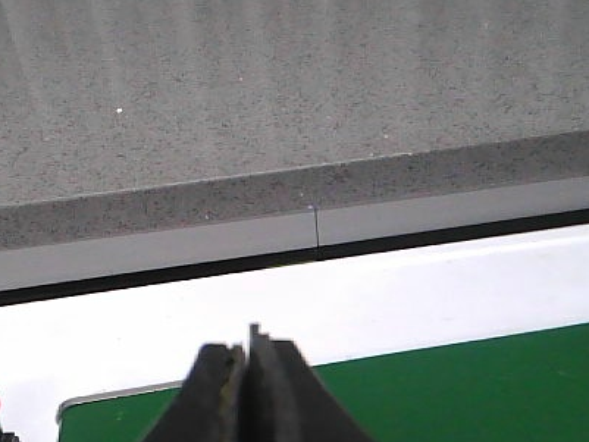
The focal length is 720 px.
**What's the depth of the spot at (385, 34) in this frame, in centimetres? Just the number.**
79.3

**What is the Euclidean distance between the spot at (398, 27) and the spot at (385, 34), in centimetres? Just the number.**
2.7

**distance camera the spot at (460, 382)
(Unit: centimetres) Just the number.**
41.0

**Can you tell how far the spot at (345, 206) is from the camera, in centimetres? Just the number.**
60.0

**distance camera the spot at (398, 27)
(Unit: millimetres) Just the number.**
811

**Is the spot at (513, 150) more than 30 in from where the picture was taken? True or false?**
False

